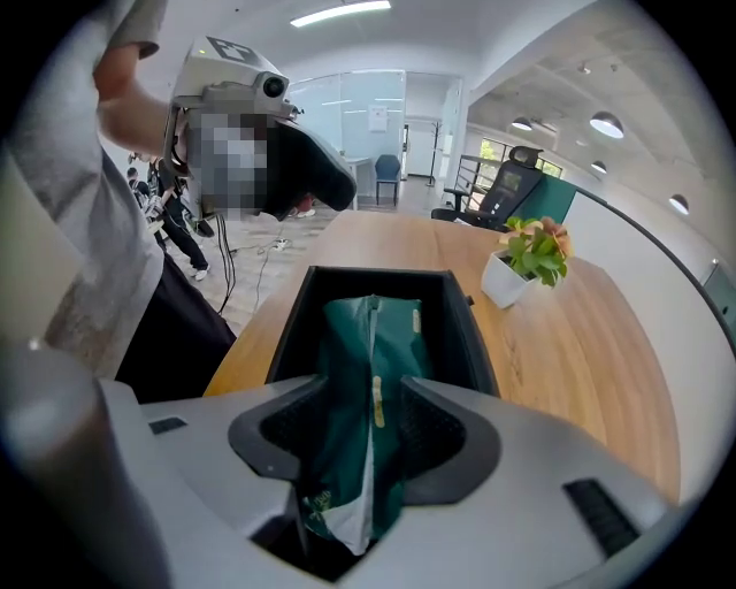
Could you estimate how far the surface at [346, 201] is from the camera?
It's roughly 104 mm from the lens.
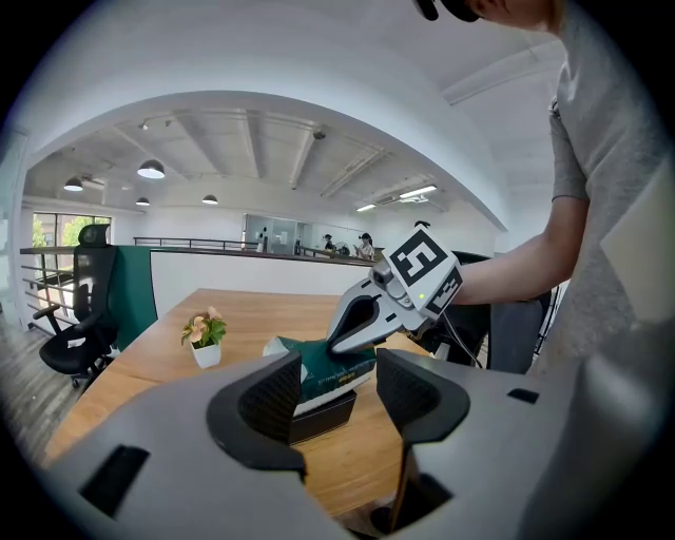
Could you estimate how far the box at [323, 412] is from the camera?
It's roughly 197 mm from the lens.
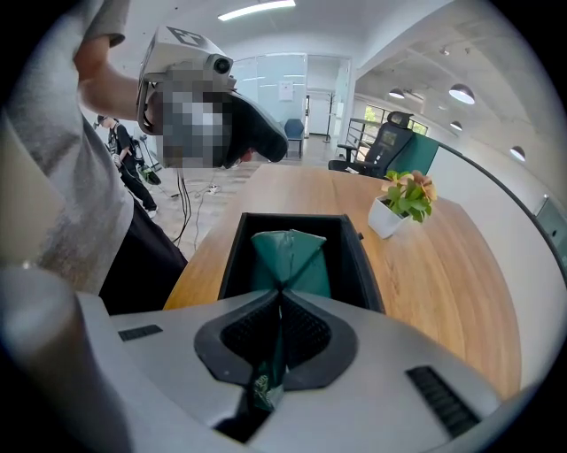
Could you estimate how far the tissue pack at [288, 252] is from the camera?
It's roughly 129 mm from the lens.
